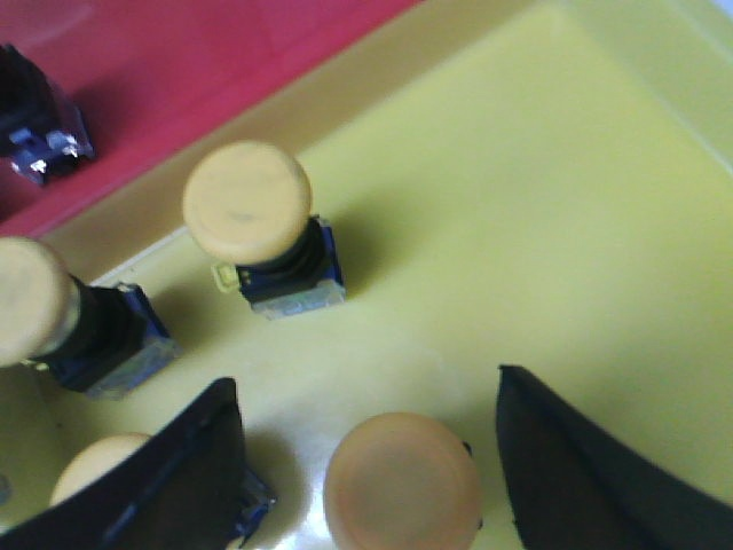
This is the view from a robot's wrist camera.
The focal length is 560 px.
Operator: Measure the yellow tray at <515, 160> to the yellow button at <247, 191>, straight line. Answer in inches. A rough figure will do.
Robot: Estimated: 5 inches.
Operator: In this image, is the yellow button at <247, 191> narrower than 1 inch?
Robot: no
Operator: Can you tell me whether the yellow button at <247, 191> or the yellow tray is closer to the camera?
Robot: Should be the yellow button.
